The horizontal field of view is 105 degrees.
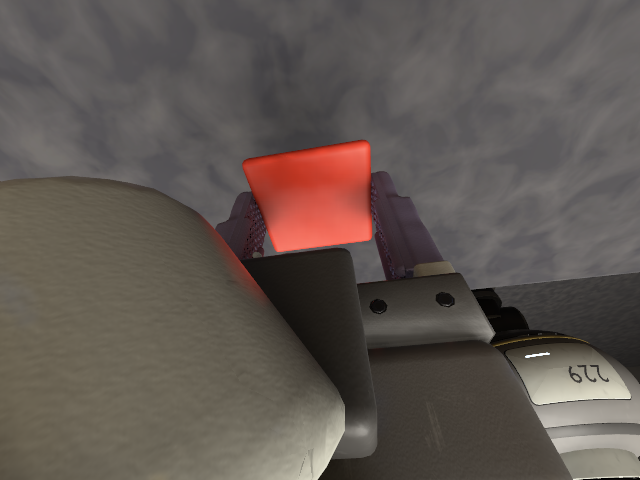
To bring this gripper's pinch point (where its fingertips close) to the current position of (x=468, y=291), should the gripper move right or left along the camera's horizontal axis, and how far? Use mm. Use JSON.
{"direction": "right", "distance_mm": 44}

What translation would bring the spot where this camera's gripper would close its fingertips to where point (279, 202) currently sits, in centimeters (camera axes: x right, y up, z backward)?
(-2.1, -0.2, 0.9)

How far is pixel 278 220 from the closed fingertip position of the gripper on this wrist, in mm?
26

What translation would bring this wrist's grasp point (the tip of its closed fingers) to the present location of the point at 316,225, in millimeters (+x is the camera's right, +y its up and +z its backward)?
(1, -15, -4)

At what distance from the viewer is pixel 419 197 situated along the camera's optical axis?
0.864ft

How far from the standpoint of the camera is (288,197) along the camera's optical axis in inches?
5.73

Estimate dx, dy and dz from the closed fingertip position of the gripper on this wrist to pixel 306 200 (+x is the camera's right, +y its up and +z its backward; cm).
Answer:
(-0.5, -0.1, 0.9)

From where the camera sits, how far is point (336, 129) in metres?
0.215

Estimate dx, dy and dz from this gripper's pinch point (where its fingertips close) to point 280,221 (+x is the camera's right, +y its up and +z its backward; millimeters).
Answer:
(-22, -13, -1)

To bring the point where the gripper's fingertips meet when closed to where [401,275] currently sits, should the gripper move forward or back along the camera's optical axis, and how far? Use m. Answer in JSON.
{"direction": "back", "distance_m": 0.066}

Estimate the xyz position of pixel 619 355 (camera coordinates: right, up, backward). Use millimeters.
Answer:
(2986, -1151, -2470)

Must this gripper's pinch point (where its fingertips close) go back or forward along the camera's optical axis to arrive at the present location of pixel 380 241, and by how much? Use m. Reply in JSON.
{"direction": "back", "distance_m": 0.024}

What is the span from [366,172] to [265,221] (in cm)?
6.9

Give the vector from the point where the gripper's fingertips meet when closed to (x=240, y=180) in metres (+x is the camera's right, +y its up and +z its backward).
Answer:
(-0.076, 0.035, -0.090)

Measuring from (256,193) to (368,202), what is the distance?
6.6 centimetres

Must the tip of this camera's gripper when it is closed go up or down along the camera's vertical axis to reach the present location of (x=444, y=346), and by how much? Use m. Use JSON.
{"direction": "down", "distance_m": 0.049}

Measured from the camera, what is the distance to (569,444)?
0.376 m

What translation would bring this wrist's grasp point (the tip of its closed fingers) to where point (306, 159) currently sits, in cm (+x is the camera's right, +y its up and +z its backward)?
(-0.4, 1.8, 2.6)

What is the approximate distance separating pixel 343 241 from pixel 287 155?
0.226 feet

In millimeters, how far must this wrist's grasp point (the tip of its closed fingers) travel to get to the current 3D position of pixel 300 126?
93
